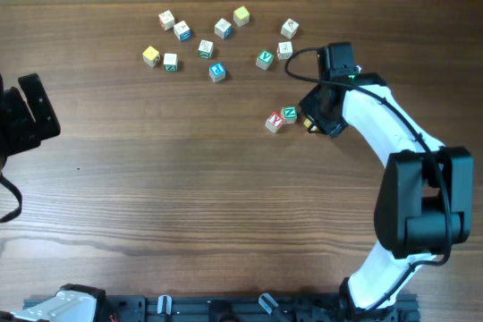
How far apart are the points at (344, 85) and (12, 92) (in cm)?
47.1
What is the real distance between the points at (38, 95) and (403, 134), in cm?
43.5
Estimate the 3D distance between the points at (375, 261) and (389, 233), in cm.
11.4
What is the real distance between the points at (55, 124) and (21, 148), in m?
0.044
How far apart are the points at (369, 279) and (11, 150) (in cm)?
52.7
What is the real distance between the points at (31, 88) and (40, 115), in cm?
2.9
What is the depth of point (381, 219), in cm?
51.3
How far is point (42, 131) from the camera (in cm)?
44.4
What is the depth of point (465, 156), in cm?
46.5
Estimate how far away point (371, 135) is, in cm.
57.1
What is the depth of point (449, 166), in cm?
49.4
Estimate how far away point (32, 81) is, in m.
0.424
